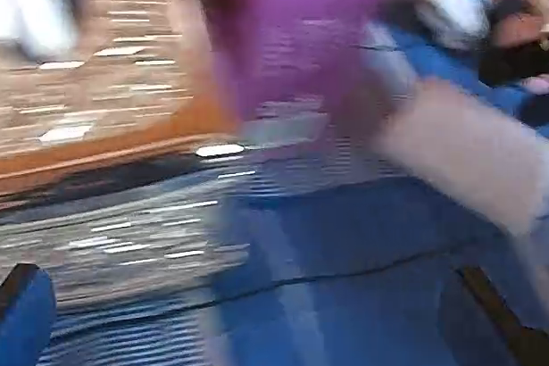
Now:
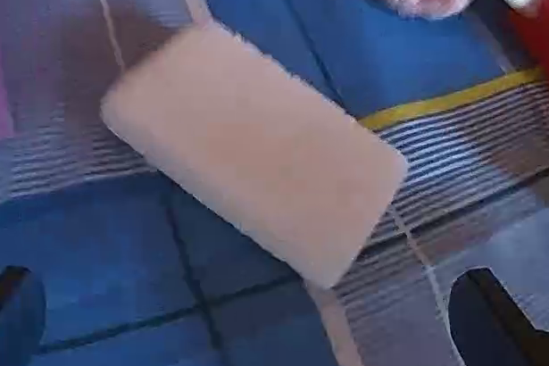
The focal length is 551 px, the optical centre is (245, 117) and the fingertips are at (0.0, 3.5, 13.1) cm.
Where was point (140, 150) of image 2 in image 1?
[401, 162]
